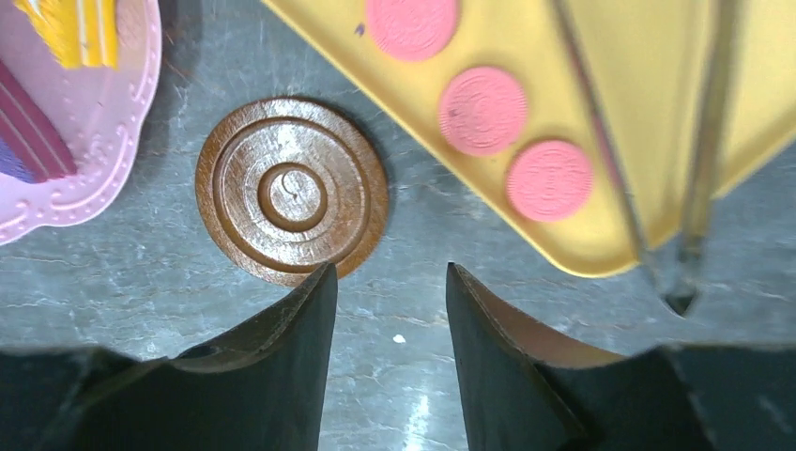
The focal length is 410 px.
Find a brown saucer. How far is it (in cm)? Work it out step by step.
Position in the image: (294, 199)
Endpoints: (199, 208), (383, 172)
Size in the image = sqrt((383 - 199)^2 + (208 - 172)^2) = 187 px
True size ≈ 10.8 cm
Depth = focal length * true size / size in the image = 410 * 10.8 / 187 = 23.7 cm
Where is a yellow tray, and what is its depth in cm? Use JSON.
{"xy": [642, 35], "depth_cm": 19.4}
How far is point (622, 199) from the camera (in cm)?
22.0
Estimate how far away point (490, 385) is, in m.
0.083
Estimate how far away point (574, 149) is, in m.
0.209
